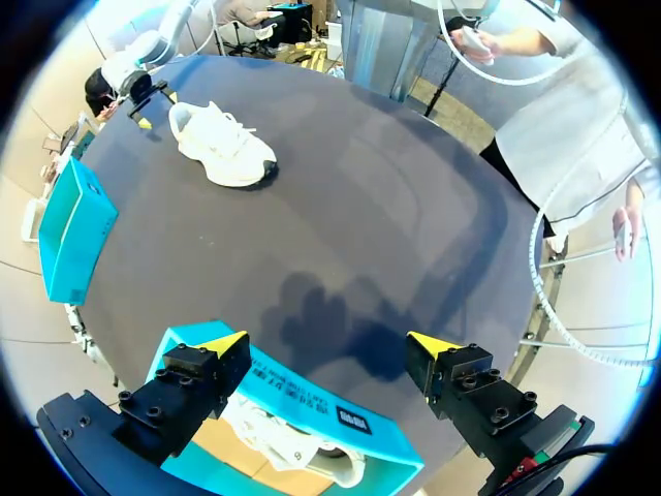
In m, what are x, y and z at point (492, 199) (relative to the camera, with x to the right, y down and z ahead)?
(0.399, -0.129, 0.413)

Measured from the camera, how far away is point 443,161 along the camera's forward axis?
0.423 meters

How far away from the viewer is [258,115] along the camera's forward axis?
1.394ft

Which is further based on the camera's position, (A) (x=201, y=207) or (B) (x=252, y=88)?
(B) (x=252, y=88)

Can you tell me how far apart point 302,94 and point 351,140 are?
20.3cm

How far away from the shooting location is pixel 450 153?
432mm

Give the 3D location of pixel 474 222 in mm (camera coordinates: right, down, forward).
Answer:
(316, -66, 395)

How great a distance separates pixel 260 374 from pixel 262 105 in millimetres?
558

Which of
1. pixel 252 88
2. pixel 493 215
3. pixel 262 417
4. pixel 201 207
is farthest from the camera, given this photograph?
pixel 252 88

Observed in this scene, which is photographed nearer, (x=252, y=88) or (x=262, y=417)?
(x=262, y=417)

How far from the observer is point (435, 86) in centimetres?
157.9

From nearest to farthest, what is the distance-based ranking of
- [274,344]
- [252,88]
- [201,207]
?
[274,344] → [201,207] → [252,88]

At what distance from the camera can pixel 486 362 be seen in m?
0.063

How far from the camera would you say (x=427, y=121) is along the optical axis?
45.1cm

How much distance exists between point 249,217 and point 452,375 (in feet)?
1.229

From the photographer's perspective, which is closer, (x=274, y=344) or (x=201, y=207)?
(x=274, y=344)

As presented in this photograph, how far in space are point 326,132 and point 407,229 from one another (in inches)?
10.38

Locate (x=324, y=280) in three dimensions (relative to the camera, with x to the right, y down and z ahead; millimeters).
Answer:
(-6, 45, 352)

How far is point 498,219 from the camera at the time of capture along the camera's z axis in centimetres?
40.3

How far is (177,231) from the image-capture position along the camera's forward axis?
1.164 feet

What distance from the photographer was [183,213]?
364 millimetres

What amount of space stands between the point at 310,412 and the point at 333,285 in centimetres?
19.9

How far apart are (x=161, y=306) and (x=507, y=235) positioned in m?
0.771
